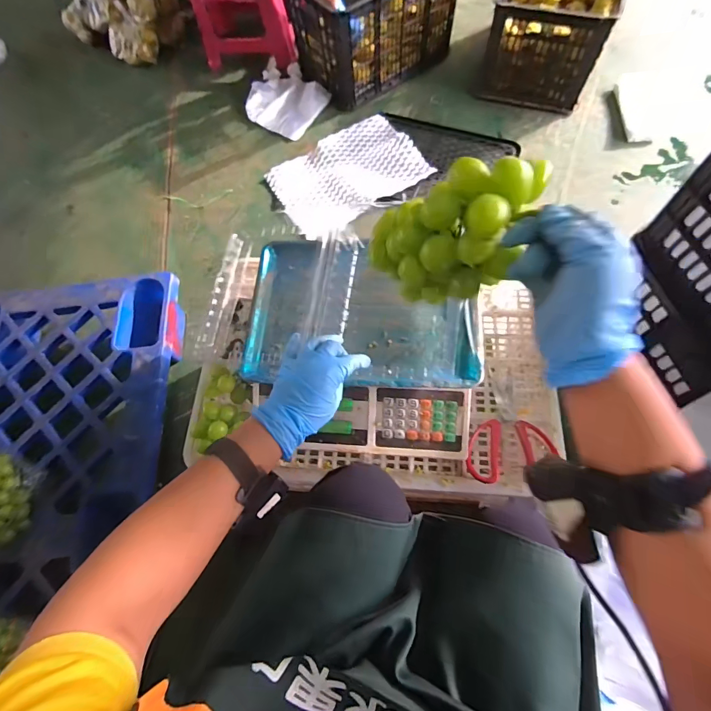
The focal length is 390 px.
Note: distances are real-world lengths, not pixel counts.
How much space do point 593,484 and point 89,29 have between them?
230.7 cm

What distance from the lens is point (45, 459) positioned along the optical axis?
2.763ft

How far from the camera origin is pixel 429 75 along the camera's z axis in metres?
1.42

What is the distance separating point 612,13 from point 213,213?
4.339 feet

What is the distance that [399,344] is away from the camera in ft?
1.81

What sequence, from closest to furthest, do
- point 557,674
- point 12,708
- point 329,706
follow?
point 12,708, point 329,706, point 557,674

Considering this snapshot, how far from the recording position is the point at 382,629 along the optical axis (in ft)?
1.28

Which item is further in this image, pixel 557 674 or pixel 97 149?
pixel 97 149

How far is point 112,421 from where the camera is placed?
878 millimetres

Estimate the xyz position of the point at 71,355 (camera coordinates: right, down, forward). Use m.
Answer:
(-0.682, 0.001, 0.926)

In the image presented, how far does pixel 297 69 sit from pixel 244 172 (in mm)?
525

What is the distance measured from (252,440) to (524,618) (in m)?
0.33

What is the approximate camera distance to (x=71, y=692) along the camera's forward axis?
8.62 inches

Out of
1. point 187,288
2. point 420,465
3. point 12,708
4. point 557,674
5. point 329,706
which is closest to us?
point 12,708

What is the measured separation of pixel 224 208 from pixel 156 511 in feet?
3.66

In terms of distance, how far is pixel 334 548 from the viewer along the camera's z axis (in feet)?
1.32

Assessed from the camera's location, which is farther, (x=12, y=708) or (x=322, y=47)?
(x=322, y=47)

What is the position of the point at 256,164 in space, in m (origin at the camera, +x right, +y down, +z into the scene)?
(-0.331, -0.639, 1.292)

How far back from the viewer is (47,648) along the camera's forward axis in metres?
0.24

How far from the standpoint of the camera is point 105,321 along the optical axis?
39.60 inches

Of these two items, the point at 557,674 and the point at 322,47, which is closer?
the point at 557,674

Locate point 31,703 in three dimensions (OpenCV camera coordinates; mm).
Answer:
(-175, 189, 209)

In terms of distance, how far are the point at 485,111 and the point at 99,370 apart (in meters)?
1.39
